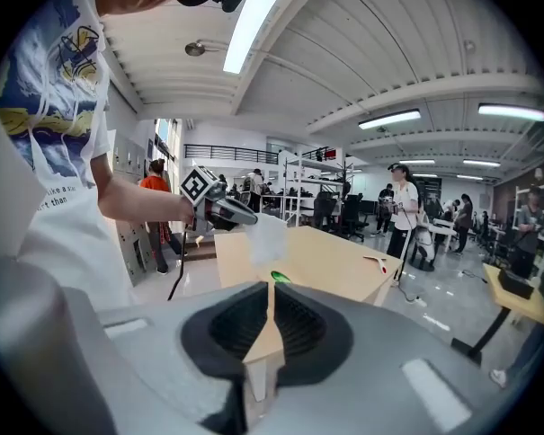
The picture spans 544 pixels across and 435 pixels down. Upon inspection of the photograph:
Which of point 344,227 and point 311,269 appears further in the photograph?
point 344,227

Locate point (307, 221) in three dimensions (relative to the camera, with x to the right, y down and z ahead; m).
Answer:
(0.785, 0.093, 2.979)

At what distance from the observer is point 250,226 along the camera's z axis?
0.33m

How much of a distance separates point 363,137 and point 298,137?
1.97 metres

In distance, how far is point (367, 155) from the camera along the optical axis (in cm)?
424.2

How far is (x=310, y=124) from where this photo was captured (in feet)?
9.43

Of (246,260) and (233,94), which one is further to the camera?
(233,94)

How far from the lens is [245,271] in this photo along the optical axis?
63.1 cm

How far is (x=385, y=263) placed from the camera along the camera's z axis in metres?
0.64

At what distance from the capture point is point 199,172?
0.26 metres

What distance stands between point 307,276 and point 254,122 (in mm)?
3026

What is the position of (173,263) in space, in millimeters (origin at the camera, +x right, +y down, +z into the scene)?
(-1557, 749, 1828)

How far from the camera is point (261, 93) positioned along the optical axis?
1808 millimetres

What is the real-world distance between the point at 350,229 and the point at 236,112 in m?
3.38

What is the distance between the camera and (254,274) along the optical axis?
61.7 cm

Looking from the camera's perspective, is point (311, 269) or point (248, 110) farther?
point (248, 110)

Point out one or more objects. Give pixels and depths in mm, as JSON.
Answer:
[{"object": "tissue", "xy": [270, 239], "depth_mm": 330}]

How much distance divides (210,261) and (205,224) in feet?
6.77
